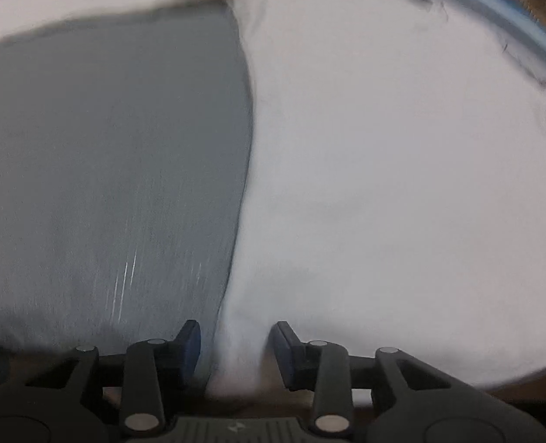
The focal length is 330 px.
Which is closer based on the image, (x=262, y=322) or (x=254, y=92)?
(x=262, y=322)

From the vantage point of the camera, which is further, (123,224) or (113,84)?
(113,84)

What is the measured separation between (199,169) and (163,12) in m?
0.187

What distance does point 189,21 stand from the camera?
0.250 m

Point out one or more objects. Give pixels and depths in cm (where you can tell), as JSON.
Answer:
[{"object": "white sleeve-like band", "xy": [51, 16]}, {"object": "grey cloth", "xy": [72, 168], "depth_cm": 17.4}]

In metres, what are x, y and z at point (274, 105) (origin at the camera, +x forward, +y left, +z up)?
(0.226, -0.002, 0.084)

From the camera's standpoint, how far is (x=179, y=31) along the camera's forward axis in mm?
242

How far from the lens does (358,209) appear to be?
20.5cm

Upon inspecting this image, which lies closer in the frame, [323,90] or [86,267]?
[86,267]

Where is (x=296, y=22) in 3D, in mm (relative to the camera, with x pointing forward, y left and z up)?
(281, -28, 199)

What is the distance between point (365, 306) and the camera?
0.591 ft

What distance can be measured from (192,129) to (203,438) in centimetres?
18.7

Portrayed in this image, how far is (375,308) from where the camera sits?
18.1 cm

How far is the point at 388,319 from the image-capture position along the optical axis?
0.590 feet

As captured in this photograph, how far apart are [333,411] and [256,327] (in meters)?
0.101

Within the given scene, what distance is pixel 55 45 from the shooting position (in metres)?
0.212

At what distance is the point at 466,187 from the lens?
24.2 centimetres

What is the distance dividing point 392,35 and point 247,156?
0.875 feet
